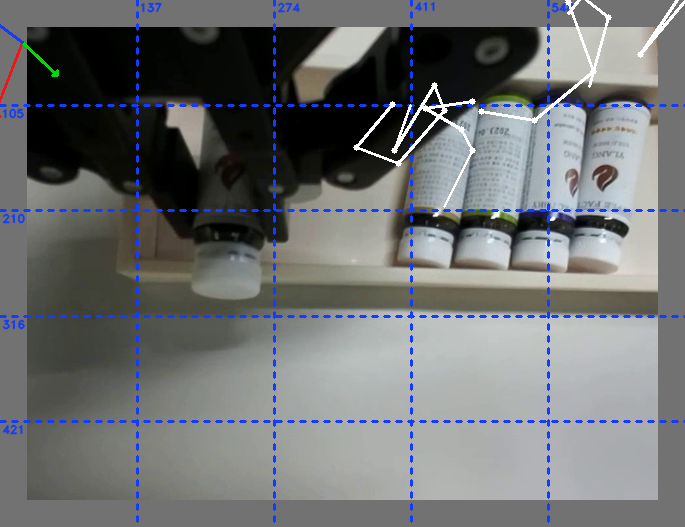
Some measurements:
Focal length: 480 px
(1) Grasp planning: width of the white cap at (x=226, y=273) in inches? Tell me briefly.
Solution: The white cap at (x=226, y=273): about 0.9 inches.
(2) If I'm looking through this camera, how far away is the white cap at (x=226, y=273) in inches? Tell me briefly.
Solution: Somewhere near 6.1 inches.
